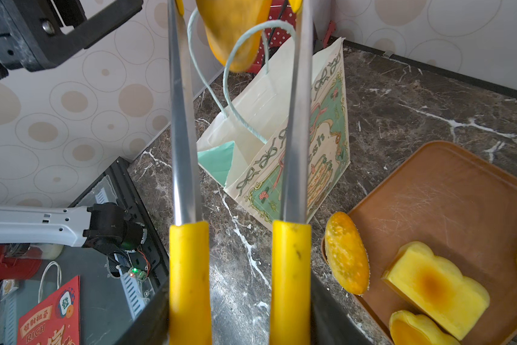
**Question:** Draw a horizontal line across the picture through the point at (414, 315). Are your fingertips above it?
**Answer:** Yes

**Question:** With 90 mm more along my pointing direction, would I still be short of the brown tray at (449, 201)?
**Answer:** Yes

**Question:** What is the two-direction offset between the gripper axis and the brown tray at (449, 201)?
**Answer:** Right by 350 mm; down by 122 mm

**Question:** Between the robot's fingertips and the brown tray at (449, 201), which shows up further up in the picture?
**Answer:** The brown tray at (449, 201)

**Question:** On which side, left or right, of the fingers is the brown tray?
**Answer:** Right

